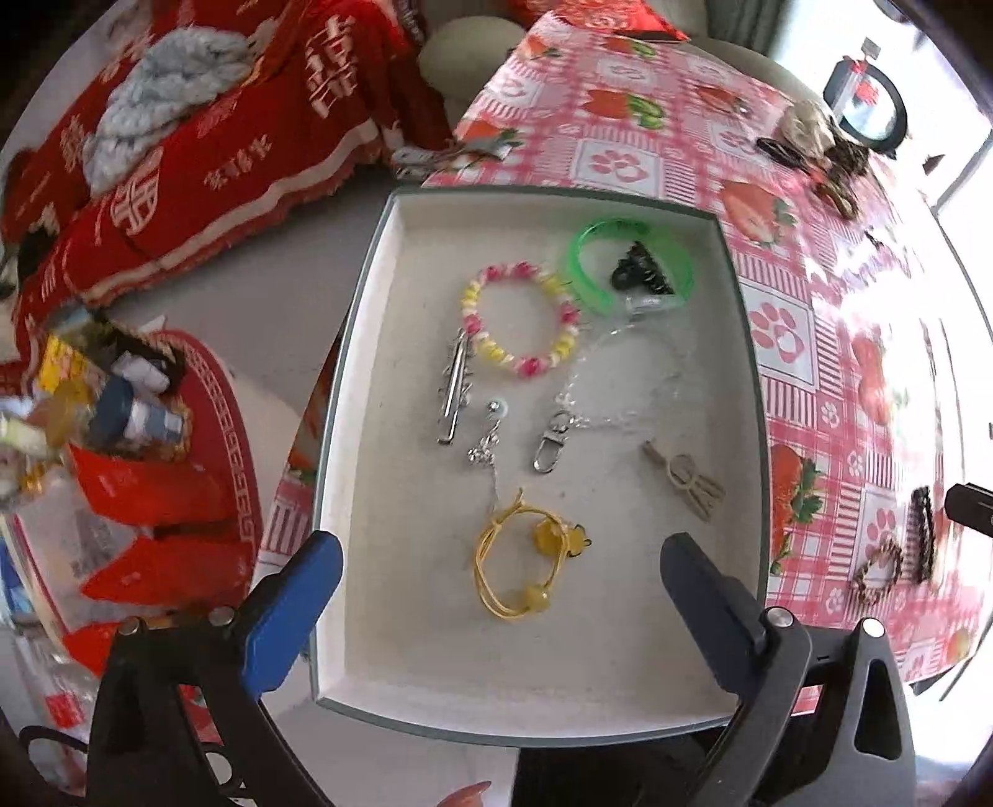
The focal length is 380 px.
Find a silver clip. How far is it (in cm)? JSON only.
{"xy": [553, 438], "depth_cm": 18.8}
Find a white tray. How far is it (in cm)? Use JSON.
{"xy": [408, 651], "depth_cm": 16.6}
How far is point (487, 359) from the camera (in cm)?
19.3
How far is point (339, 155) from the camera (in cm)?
72.0
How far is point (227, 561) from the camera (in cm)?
33.4
